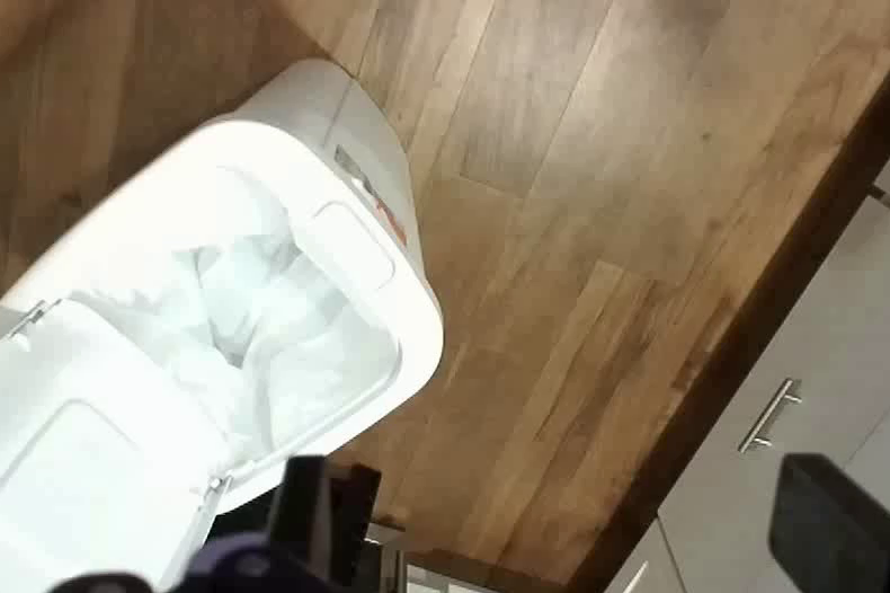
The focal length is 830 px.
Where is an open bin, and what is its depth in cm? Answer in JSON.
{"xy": [414, 328], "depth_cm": 75.1}
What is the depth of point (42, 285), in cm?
78.3
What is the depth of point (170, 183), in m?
0.719
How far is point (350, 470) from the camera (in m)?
1.538
